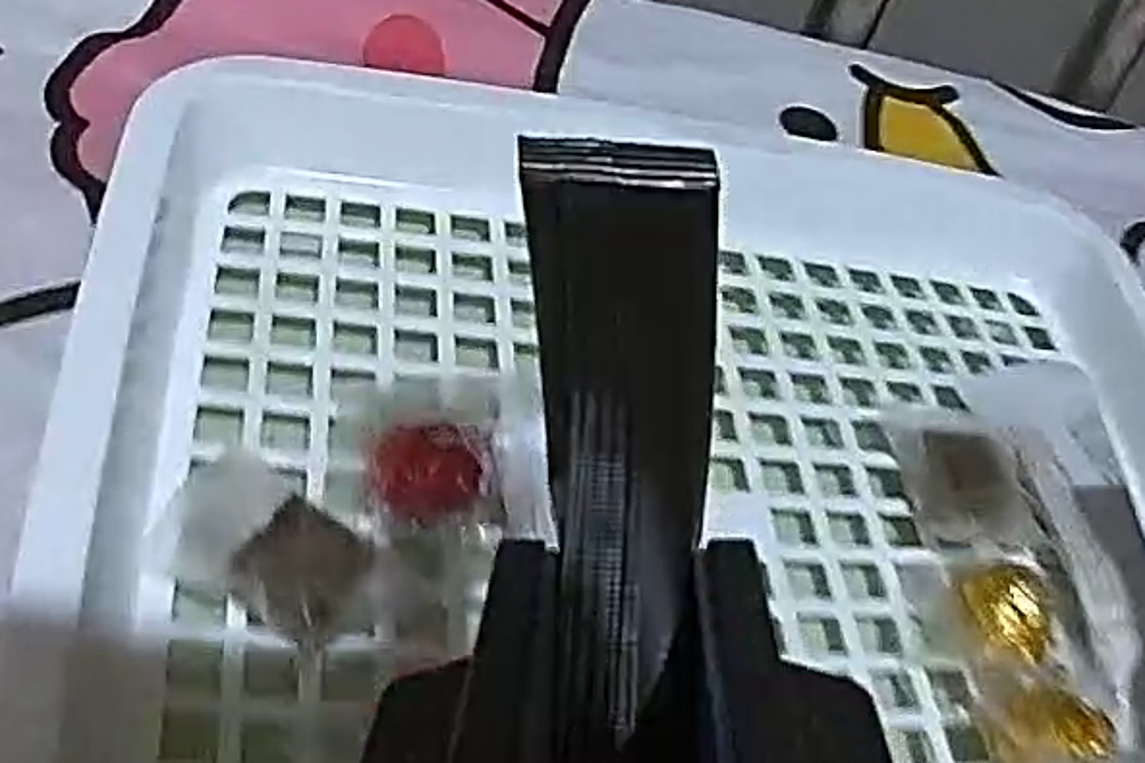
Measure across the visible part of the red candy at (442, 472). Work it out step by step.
Real size ≈ 2.5 cm
Opposite edges: (369, 472), (487, 472)
Apparent size = 487 - 369 = 118 px
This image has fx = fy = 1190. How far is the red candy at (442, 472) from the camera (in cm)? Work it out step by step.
Distance = focal length × real size / apparent size = 1190 × 2.5 / 118 = 25.2 cm
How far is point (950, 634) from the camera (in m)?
0.277
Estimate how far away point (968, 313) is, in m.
0.374
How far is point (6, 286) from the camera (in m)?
0.278
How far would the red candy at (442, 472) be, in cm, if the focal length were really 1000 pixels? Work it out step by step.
Distance = focal length × real size / apparent size = 1000 × 2.5 / 118 = 21.2 cm
